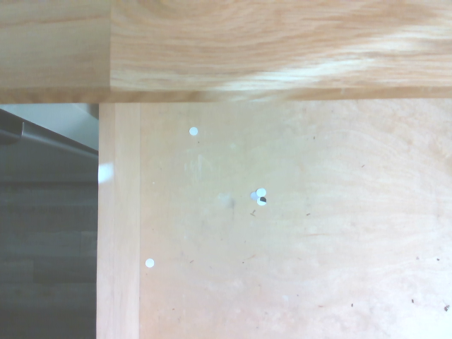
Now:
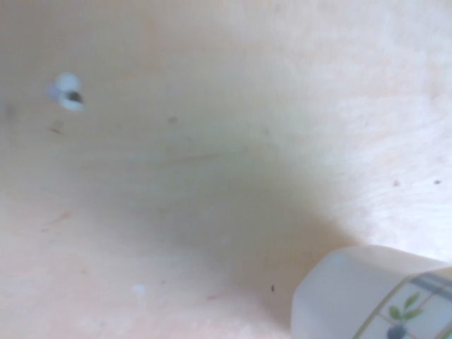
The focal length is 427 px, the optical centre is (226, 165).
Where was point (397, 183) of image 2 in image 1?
[418, 258]
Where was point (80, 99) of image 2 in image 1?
[265, 200]
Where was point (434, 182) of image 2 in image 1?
[436, 259]
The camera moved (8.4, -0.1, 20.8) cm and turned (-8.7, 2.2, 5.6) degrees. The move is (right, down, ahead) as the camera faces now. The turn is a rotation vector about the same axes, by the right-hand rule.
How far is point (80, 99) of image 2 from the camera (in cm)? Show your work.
Match in image 1: (265, 200)
Lens distortion: small
Without the rotation = (265, 200) rotated by (8.7, -2.2, -5.6) degrees = (249, 132)
Disparity in x = 249 - 80 = 169 px
Pixels from centre = 249 - 226 = 23 px
Depth = (focal length · move right - pixels from centre · move ahead) / disparity = (427 · 8.4 - 23 · 20.8) / 169 = (3586.8 - 478.4) / 169 = 3108.4 / 169 = 18.4 cm
